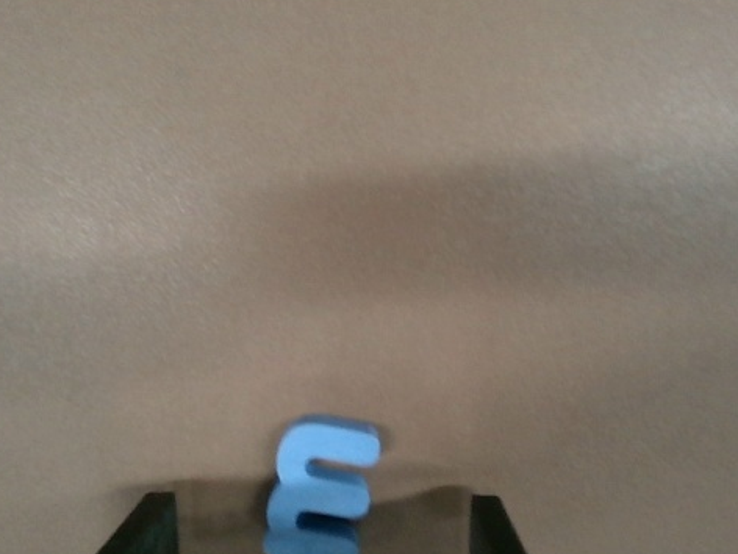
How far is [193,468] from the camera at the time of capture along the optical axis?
0.151 metres

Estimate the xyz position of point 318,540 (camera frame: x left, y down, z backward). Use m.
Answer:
(0.013, 0.065, -0.146)

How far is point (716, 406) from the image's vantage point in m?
0.153

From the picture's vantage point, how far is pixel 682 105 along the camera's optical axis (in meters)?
0.147

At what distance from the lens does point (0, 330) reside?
0.147 m

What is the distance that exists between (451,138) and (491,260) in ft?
0.101

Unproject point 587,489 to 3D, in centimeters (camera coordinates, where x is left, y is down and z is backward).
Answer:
(-5.6, 5.5, -15.4)

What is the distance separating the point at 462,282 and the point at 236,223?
0.056m

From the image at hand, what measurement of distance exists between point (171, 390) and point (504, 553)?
0.087 m

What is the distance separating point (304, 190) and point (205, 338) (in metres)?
0.044

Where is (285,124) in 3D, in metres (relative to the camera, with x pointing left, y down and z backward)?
(0.020, -0.036, -0.145)

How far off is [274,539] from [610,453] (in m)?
0.088

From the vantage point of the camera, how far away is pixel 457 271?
0.488ft

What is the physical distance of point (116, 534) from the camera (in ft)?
0.419

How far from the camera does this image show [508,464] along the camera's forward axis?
0.501 feet

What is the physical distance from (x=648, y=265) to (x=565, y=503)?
0.064m

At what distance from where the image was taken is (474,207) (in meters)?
0.148

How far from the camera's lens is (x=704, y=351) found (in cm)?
15.2
